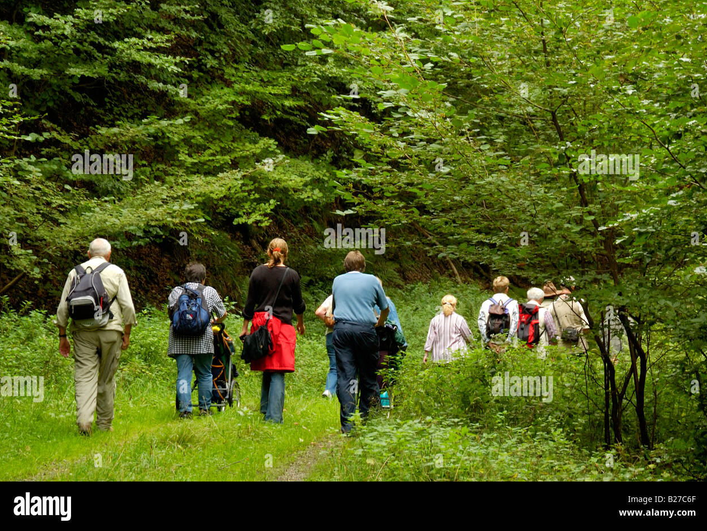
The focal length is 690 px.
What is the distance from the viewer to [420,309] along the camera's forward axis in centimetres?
1931

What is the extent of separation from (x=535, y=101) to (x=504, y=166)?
2.22ft

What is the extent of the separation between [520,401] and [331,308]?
8.69 feet

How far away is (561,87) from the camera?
6298 millimetres

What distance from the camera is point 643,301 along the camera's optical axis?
611cm

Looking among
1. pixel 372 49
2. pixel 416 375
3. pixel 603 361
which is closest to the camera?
pixel 372 49

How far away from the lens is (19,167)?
1073 cm

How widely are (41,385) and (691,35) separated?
858 centimetres

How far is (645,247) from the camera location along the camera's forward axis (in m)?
6.13

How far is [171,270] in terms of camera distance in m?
17.0

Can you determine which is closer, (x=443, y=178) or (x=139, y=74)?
(x=443, y=178)

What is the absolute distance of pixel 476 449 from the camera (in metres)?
5.91

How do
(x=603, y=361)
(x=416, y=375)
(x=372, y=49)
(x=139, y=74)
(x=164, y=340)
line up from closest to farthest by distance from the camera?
(x=372, y=49) → (x=603, y=361) → (x=416, y=375) → (x=164, y=340) → (x=139, y=74)

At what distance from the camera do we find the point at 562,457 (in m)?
6.48

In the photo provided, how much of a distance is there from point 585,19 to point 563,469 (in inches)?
158

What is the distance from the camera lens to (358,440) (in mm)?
6398

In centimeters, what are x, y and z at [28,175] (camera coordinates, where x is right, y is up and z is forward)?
(-467, 130, 998)

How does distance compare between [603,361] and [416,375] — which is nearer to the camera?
[603,361]

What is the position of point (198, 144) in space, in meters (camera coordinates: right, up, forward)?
(-3.25, 2.53, 14.57)

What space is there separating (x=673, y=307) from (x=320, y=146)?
1516cm

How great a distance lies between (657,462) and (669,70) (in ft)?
11.8

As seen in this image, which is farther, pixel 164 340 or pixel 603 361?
pixel 164 340

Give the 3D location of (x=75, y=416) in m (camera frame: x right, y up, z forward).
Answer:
(-3.32, -1.81, 8.29)
